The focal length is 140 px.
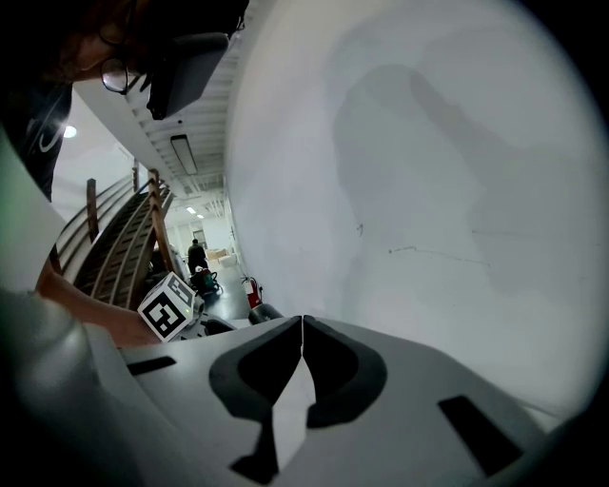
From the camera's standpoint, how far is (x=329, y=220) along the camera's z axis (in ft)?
1.002

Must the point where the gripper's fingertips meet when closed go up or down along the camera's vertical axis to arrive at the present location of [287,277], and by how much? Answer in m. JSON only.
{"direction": "down", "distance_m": 0.091}

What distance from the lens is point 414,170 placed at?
13.7cm

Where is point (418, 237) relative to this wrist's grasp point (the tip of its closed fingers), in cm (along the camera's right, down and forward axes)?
(15.0, -6.2, 4.8)

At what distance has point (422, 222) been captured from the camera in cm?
14.4

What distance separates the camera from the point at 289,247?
533mm

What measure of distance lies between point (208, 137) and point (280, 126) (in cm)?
232.4

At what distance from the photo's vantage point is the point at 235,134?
101.7cm

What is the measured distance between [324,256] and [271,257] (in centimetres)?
47.7

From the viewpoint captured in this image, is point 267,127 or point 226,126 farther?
point 226,126

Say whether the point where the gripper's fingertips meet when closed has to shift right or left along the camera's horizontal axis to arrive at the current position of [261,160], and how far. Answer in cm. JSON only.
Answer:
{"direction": "left", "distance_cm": 19.8}

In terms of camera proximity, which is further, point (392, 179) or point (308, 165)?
point (308, 165)

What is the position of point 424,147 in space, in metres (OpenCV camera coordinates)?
(0.137, -0.111, 0.117)

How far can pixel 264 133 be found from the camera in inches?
19.84

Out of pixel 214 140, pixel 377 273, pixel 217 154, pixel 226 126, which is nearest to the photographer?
pixel 377 273

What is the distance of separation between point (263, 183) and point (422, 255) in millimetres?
671

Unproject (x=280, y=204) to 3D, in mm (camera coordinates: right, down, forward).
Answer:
(-93, -152, 520)

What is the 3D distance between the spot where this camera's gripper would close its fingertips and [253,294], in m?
1.411

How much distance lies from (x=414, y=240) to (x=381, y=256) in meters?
0.062

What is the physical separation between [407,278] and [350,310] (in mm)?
172

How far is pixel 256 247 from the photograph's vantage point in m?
1.079

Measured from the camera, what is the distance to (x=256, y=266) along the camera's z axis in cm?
125.5

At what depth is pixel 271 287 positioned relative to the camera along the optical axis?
3.086 ft

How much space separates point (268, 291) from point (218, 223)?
4.141m

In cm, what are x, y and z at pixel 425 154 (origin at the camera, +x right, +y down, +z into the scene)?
(13.8, -10.3, 11.9)

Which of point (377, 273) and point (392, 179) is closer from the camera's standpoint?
point (392, 179)

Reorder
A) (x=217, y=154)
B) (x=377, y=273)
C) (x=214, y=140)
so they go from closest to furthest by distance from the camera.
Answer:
1. (x=377, y=273)
2. (x=214, y=140)
3. (x=217, y=154)
